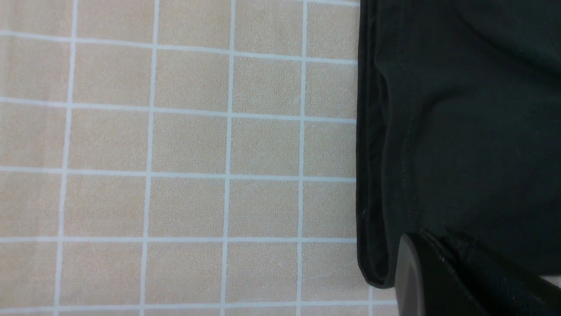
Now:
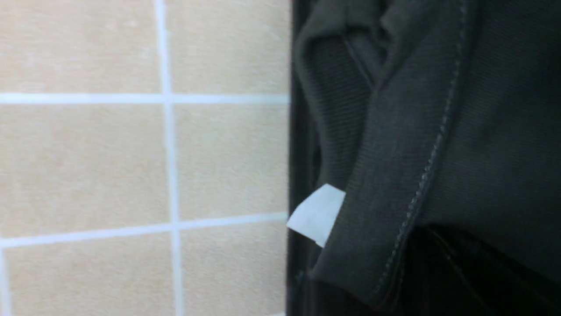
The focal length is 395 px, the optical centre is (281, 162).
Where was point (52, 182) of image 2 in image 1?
[253, 151]
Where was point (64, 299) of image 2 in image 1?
[251, 208]
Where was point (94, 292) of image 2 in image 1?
[264, 207]
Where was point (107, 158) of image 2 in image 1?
[276, 142]
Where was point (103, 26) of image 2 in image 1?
[279, 89]
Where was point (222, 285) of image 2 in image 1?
[323, 214]
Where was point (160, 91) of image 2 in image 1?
[299, 115]
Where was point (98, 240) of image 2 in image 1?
[268, 180]
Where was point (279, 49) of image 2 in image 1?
[349, 98]
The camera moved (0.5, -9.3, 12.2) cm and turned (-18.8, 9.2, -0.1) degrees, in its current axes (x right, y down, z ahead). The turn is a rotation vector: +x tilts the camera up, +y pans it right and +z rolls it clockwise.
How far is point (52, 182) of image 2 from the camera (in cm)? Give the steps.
Same point in image 1: (253, 151)
Lens distortion: small
Corrected for the turn = (253, 151) rotated by (18.8, -9.2, 0.1) degrees = (183, 13)
Shift in y = 13 − 182 = -169 px
Pixels from centre = 13 − 162 = -149 px
Depth = (focal length × move down − pixels from centre × move ahead) ÷ shift = (395 × (-9.3) − (-149) × 12.2) ÷ (-169) = (-3673.5 − (-1817.8)) ÷ (-169) = -1855.7 ÷ (-169) = 11.0 cm
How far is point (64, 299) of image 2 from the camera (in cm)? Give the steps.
Same point in image 1: (251, 208)
Lens distortion: small
Corrected for the turn = (251, 208) rotated by (18.8, -9.2, 0.1) degrees = (184, 76)
Shift in y = 76 − 299 = -223 px
Pixels from centre = 76 − 162 = -86 px
Depth = (focal length × move down − pixels from centre × move ahead) ÷ shift = (395 × (-9.3) − (-86) × 12.2) ÷ (-223) = (-3673.5 − (-1049.2)) ÷ (-223) = -2624.3 ÷ (-223) = 11.8 cm
